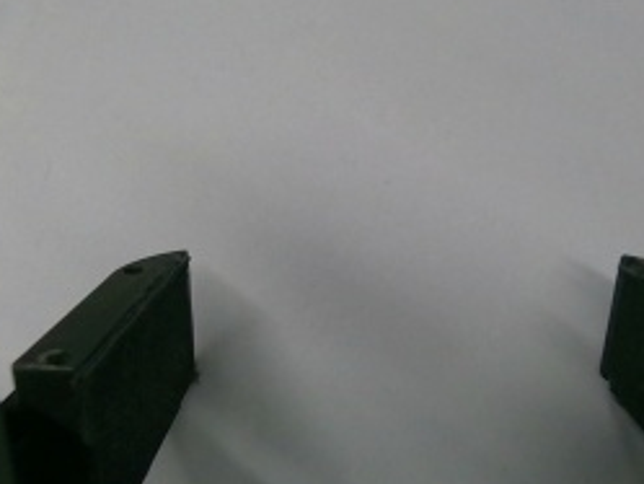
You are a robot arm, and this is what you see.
depth of the point at <327, 146> (metres):
0.128
viewer distance to the point at <228, 257> (metres):
0.115
the point at <148, 291> depth estimate (metres):
0.076
further back: the point at <16, 63> or the point at <570, 449>:
point at <16, 63>
